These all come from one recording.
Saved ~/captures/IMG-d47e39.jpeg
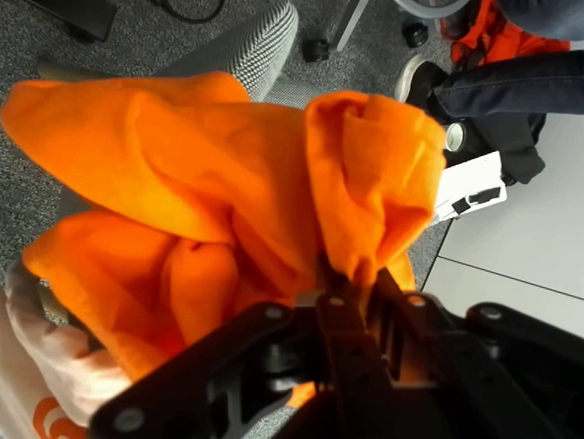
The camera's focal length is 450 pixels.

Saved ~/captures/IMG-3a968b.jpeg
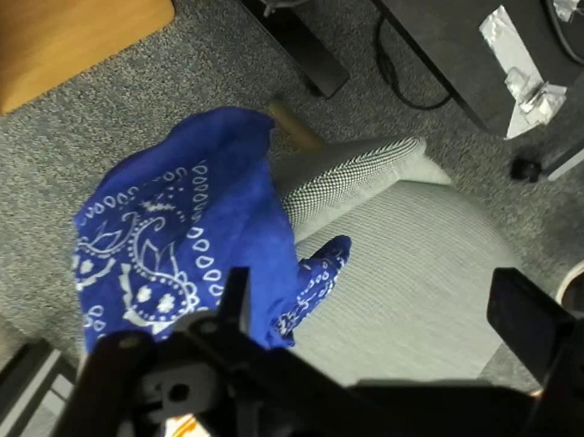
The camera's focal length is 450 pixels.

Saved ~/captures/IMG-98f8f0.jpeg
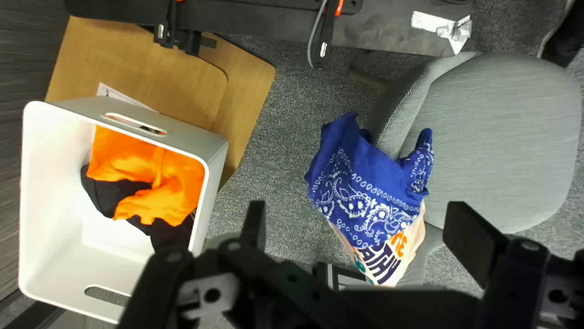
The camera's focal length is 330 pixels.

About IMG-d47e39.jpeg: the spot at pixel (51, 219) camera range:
89.5cm
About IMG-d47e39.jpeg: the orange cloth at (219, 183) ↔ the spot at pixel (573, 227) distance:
154.9cm
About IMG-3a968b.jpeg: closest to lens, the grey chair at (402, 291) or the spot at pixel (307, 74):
the grey chair at (402, 291)
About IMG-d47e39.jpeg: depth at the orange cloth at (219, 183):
16.2cm
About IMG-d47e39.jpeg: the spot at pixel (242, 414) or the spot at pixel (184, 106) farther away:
the spot at pixel (184, 106)
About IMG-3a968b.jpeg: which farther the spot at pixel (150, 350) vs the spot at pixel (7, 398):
the spot at pixel (7, 398)
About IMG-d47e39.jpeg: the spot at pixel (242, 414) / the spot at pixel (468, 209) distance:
159.5cm
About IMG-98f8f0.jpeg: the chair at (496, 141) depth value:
75.0cm
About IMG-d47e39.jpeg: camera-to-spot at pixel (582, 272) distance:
136.8cm
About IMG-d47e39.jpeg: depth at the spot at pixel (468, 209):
157.7cm
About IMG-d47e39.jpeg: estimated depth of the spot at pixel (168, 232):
16.3cm
